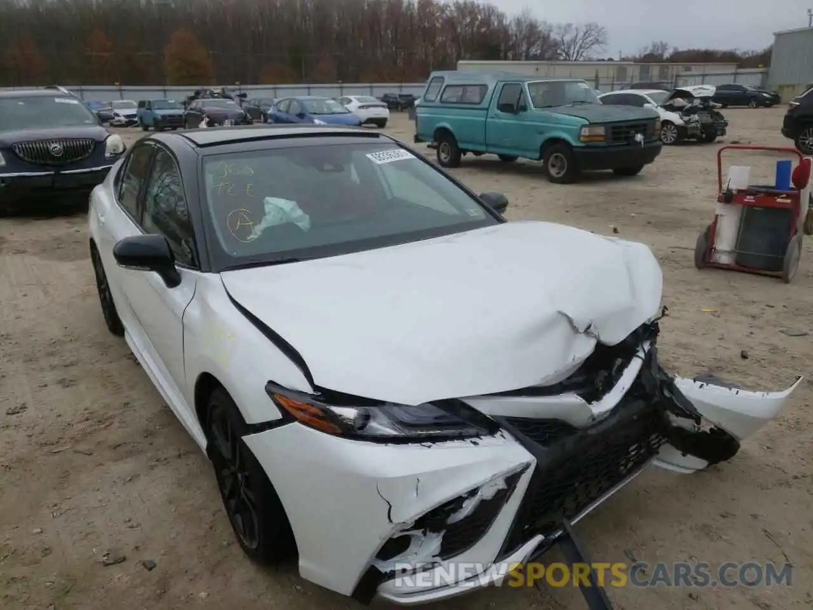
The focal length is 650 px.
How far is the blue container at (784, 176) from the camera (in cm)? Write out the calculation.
Edge pixels: (784, 159), (782, 190)
Actual span ≈ 27.9 cm
Span in the image = sqrt((784 - 782)^2 + (190 - 159)^2) = 31 px
Distance = focal length * actual span / span in the image = 650 * 27.9 / 31 = 585.0 cm
